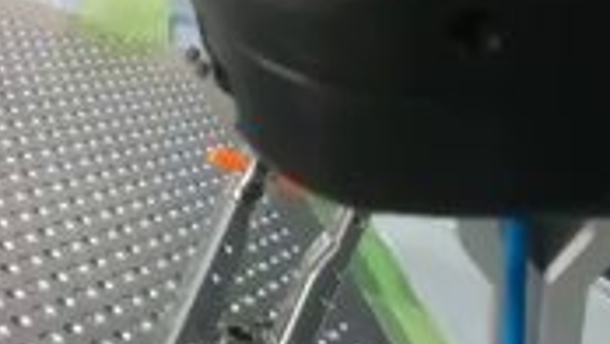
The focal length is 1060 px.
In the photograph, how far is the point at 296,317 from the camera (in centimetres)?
23.2

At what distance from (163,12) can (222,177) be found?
0.264 m

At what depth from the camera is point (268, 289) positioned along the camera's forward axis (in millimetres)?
546

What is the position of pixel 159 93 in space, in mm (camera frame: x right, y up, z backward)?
(-98, 53, -763)

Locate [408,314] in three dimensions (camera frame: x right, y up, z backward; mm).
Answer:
(56, -78, -584)

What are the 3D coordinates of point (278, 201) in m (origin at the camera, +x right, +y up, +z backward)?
(-0.016, -0.018, -0.664)

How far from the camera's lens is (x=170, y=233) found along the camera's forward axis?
0.562 metres

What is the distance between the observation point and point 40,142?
1.991ft

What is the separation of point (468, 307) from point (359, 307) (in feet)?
0.323

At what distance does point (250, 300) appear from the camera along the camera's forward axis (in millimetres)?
529

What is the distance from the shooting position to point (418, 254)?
2.248ft

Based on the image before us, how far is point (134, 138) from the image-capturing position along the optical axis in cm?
66.6

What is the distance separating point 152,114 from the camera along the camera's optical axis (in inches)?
28.38

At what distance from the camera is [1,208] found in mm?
517
